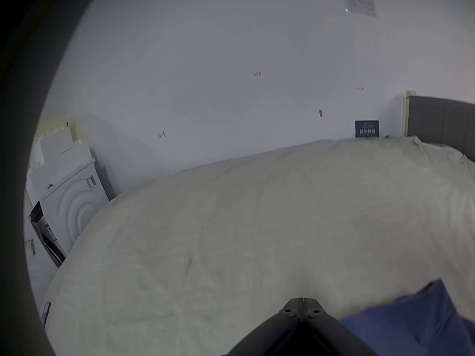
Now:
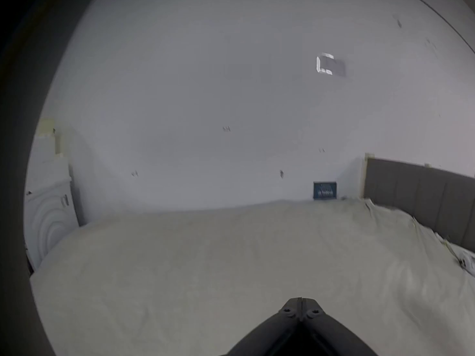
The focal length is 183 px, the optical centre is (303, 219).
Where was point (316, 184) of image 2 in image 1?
[358, 123]
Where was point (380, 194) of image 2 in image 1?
[426, 131]
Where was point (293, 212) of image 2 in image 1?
[339, 149]
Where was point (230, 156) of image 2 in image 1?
[264, 100]
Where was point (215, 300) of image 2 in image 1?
[273, 232]
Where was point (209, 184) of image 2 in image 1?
[245, 131]
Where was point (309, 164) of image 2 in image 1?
[349, 102]
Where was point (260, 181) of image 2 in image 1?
[299, 122]
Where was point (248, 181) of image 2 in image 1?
[286, 123]
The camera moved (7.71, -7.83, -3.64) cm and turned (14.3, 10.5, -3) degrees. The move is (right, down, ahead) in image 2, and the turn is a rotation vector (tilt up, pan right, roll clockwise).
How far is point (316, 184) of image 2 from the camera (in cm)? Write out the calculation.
Same point in image 1: (358, 123)
Lens distortion: too large to triangulate
Depth by eye ≈ 125.2 cm
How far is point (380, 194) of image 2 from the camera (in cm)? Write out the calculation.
Same point in image 1: (426, 131)
Lens distortion: too large to triangulate
Depth by eye ≈ 108.7 cm
